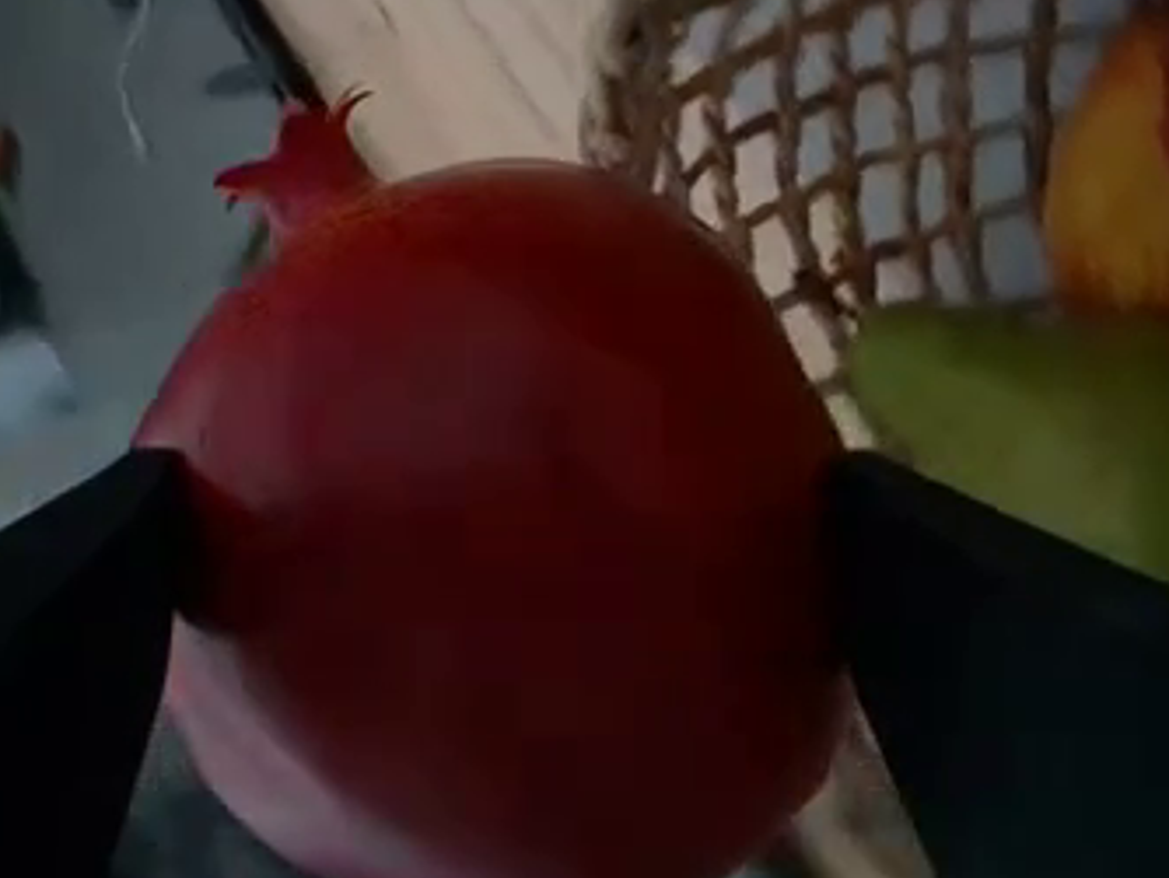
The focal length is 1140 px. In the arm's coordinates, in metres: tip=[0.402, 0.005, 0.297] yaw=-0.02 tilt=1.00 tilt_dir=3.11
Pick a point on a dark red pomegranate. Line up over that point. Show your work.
Dark red pomegranate: at (495, 529)
Where the gripper would land: (522, 509)
Error right in the picture: about 0.010 m, ignoring height (the point only appears left of the landing spot because of the viewpoint)
Error up in the picture: about 0.006 m
Picture right, in the arm's axes = (cos(yaw), sin(yaw)) = (cos(-0.02), sin(-0.02)) = (1.000, -0.020)
Picture up, in the arm's axes = (-sin(yaw), cos(yaw)) = (0.020, 1.000)
Move = error right * picture right + error up * picture up = 0.010 * (1.000, -0.020) + 0.006 * (0.020, 1.000) = (0.010, 0.006) m
Goal = tip + move = (0.402, 0.005) + (0.010, 0.006) = (0.412, 0.011) m
Distance to move = sqrt(0.010^2 + 0.006^2) = 0.012 m
Already lined up (within 0.02 m)? 0.012 < 0.02, so yes
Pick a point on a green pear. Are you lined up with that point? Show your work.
Green pear: at (1076, 428)
Where the gripper would land: (522, 509)
Error right in the picture: about -0.035 m, ignoring height (the point only appears right of the landing spot because of the viewpoint)
Error up in the picture: about -0.052 m, ignoring height (the point only appears above the landing spot because of the viewpoint)
Picture right, in the arm's axes = (cos(yaw), sin(yaw)) = (cos(-0.02), sin(-0.02)) = (1.000, -0.020)
Picture up, in the arm's axes = (-sin(yaw), cos(yaw)) = (0.020, 1.000)
Move = error right * picture right + error up * picture up = -0.035 * (1.000, -0.020) + (-0.052) * (0.020, 1.000) = (-0.036, -0.051) m
Goal = tip + move = (0.402, 0.005) + (-0.036, -0.051) = (0.366, -0.046) m
Distance to move = sqrt((-0.036)^2 + (-0.051)^2) = 0.062 m
Lined up (within 0.02 m)? 0.062 >= 0.02, so no
